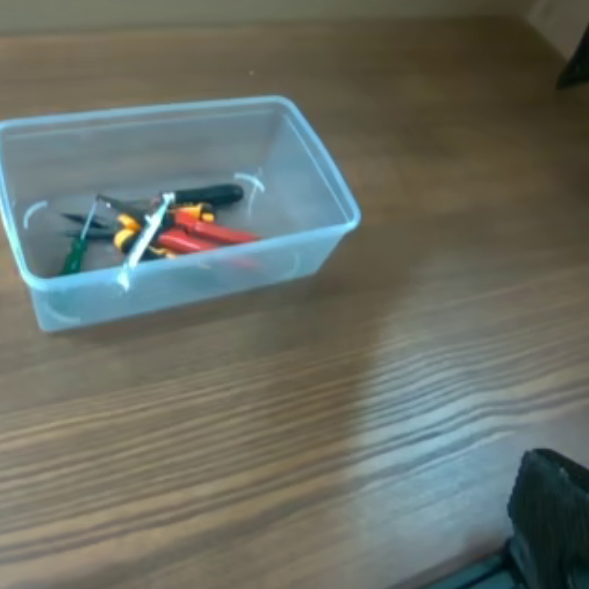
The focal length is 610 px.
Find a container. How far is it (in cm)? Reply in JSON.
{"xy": [131, 152], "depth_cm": 62.0}
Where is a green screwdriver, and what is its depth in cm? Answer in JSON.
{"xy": [77, 249], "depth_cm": 57.5}
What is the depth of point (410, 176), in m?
0.760
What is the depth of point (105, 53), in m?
0.779
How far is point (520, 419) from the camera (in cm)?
58.4
